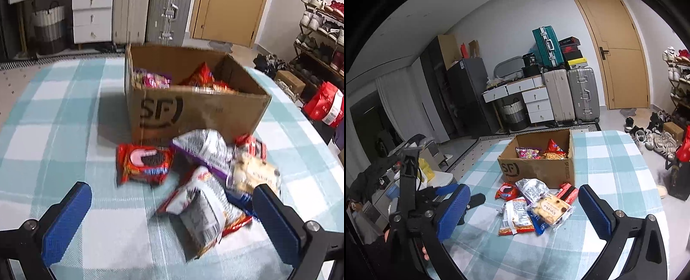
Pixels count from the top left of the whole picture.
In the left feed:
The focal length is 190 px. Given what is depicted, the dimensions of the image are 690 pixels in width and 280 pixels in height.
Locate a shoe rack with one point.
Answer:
(334,38)

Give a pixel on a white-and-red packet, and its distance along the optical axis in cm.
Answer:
[202, 210], 21.7 cm

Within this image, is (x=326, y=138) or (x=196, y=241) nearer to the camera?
(x=196, y=241)

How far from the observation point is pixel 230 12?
7.039ft

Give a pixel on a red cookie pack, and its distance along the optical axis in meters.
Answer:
(144, 163), 0.282 meters

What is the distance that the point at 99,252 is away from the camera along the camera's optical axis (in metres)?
0.209

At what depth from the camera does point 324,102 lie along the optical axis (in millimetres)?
980

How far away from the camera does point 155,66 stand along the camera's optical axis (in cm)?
40.3

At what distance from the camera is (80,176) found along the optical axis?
28.2 centimetres

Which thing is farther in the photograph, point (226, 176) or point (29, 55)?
point (29, 55)

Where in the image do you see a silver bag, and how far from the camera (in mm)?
(202, 147), 280 mm

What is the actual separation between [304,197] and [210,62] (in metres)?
0.368

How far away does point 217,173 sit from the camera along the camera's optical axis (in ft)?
0.911

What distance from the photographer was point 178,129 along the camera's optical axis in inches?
12.21

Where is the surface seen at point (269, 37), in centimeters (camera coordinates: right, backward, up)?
(143.5, -230.5, 148.1)

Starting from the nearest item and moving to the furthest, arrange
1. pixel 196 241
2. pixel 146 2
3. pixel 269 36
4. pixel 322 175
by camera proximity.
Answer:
pixel 196 241
pixel 322 175
pixel 146 2
pixel 269 36

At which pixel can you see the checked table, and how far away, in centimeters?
[51, 132], 33.1 centimeters

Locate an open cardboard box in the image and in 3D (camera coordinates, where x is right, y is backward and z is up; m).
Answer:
(196, 110), at (0.036, -0.285, 0.044)

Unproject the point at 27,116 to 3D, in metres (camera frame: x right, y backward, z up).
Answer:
(-0.325, -0.347, 0.047)

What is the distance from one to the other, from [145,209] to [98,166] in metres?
0.106

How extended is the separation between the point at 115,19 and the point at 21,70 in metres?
1.088

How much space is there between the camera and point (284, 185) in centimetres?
34.0

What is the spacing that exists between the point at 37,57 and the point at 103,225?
210.6cm
